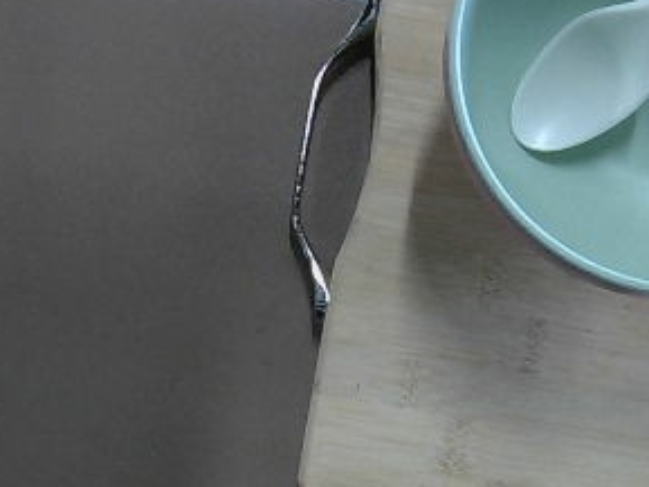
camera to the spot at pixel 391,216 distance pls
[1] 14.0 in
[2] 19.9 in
[1] 14.0 in

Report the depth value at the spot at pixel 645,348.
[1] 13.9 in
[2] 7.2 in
[1] 13.9 in

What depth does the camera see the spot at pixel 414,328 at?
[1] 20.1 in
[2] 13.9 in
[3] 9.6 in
[2] 13.9 in

